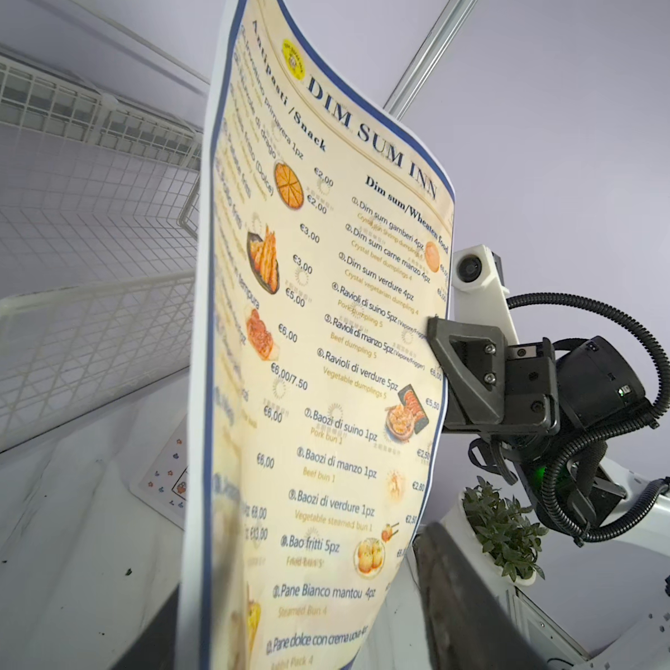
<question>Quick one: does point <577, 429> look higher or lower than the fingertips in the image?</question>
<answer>higher</answer>
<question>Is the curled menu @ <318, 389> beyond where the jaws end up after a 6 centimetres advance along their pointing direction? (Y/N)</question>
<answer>Y</answer>
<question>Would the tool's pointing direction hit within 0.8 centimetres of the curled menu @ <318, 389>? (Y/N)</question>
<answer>N</answer>
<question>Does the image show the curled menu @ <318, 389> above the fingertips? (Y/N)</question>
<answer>Y</answer>
